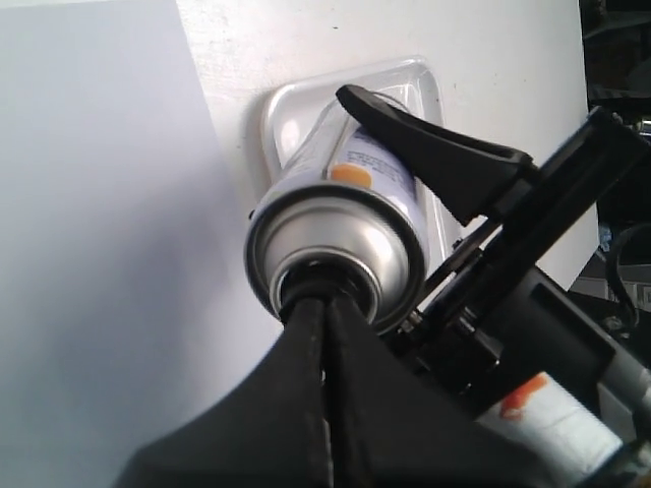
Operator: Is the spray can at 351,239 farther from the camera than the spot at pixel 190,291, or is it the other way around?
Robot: the spot at pixel 190,291
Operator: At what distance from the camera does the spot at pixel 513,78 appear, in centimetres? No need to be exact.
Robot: roughly 54 centimetres
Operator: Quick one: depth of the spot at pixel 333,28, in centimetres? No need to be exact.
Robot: roughly 33 centimetres
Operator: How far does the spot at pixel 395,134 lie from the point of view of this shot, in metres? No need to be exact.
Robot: roughly 0.18 metres
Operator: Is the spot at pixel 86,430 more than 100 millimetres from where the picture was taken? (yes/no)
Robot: yes
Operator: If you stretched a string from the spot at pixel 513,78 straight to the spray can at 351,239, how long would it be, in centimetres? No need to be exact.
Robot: roughly 48 centimetres
